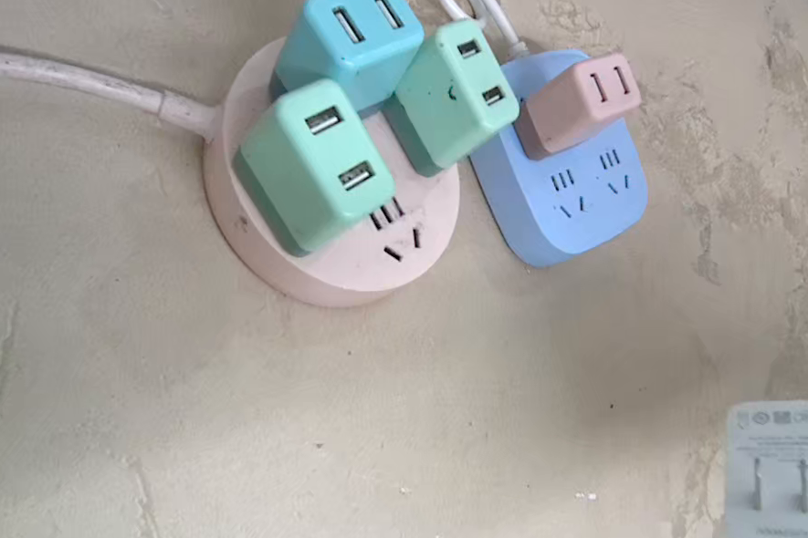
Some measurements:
If the photo is trimmed a little at a time from the top, which of the pink charger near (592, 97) or the blue power strip gets cut off first?
1) the pink charger 2) the blue power strip
Answer: 1)
In OpenGL-style texture coordinates with v = 0 at the bottom of the image, which has the greater v, the blue power strip or the pink charger?
1) the blue power strip 2) the pink charger
Answer: 2)
Would turning the camera right swing it away from or toward the pink charger?
1) toward 2) away from
Answer: 1)
